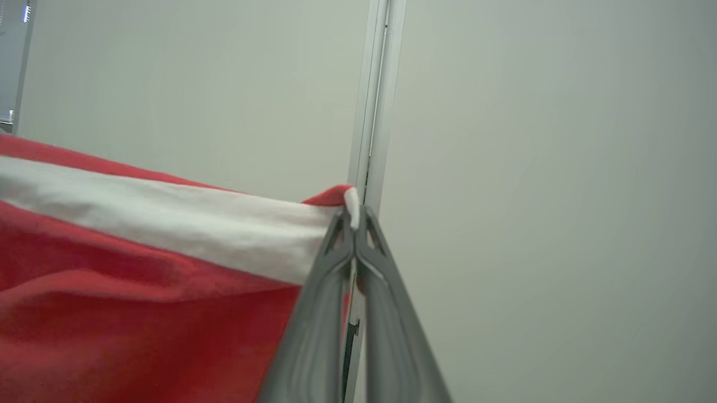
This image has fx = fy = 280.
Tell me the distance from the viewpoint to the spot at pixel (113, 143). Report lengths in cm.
65.9
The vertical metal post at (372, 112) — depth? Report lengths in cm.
57.2
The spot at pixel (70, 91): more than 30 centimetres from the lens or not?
Yes.
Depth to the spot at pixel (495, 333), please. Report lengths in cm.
51.7
